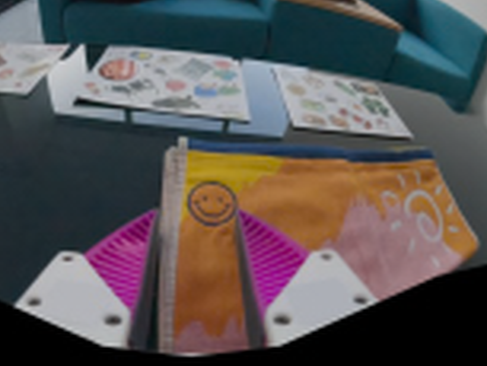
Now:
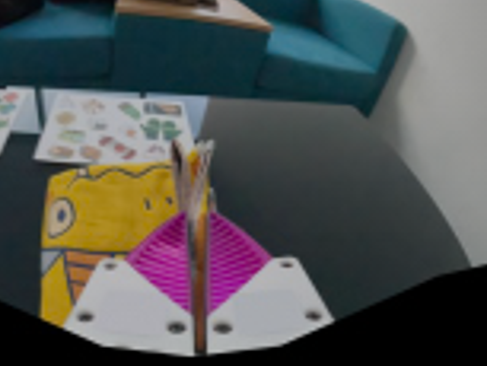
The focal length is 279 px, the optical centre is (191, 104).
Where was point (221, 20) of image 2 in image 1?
[363, 16]
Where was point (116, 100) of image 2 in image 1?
[327, 77]
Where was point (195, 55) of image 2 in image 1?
[342, 47]
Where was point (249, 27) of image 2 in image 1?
[384, 25]
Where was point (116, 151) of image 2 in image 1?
[356, 121]
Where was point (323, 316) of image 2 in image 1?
on the gripper
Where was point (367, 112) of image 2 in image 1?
[460, 116]
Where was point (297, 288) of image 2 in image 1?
on the gripper
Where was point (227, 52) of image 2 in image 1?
[368, 47]
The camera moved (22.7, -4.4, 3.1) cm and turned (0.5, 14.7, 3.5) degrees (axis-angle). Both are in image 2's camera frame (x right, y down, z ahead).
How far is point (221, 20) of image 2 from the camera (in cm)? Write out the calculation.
Same point in image 1: (363, 16)
Lens distortion: too large to triangulate
Estimated depth: about 75.5 cm
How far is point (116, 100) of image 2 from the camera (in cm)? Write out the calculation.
Same point in image 1: (327, 77)
Lens distortion: too large to triangulate
Estimated depth: about 43.2 cm
